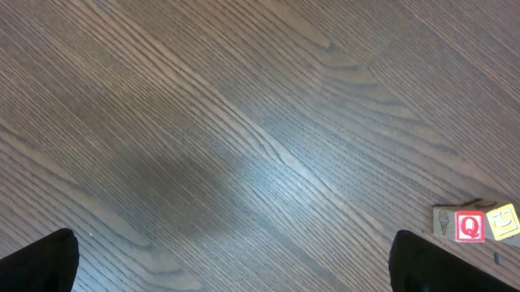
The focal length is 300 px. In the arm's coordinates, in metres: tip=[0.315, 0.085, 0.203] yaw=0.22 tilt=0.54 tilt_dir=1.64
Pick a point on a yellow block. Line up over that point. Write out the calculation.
Yellow block: pixel (503, 219)
Spot straight below the gripper: (210, 190)
Gap right in the image: about 0.289 m
Gap up in the image: about -0.026 m
Image right, in the arm's axes = (cos(yaw), sin(yaw)) = (cos(0.22), sin(0.22)) = (0.976, 0.218)
Image up, in the arm's axes = (-sin(yaw), cos(yaw)) = (-0.218, 0.976)
Move = gap right * image right + gap up * image up = 0.289 * (0.976, 0.218) + (-0.026) * (-0.218, 0.976) = (0.288, 0.038) m
New position = tip + move = (0.315, 0.085) + (0.288, 0.038) = (0.603, 0.123) m
Distance to move = sqrt(0.288^2 + 0.038^2) = 0.290 m
Lined up already (within 0.02 m)? 0.290 >= 0.02, so no
